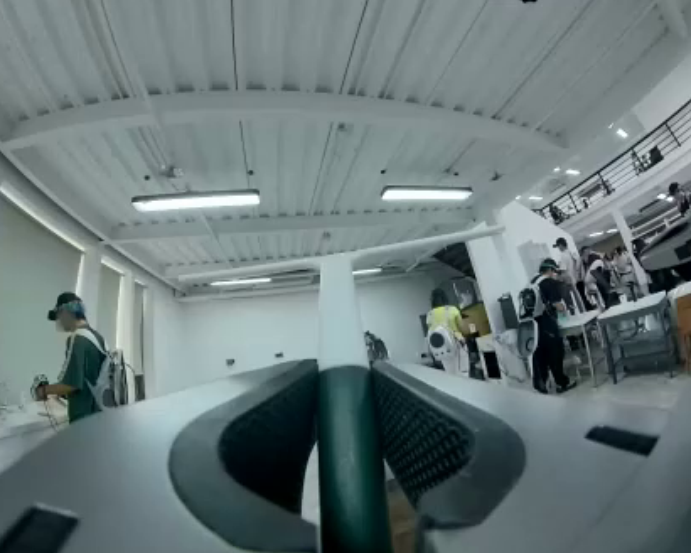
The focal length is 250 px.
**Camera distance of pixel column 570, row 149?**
2.34 metres

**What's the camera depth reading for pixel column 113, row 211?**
2.41 metres

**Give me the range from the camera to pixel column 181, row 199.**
1.99 metres

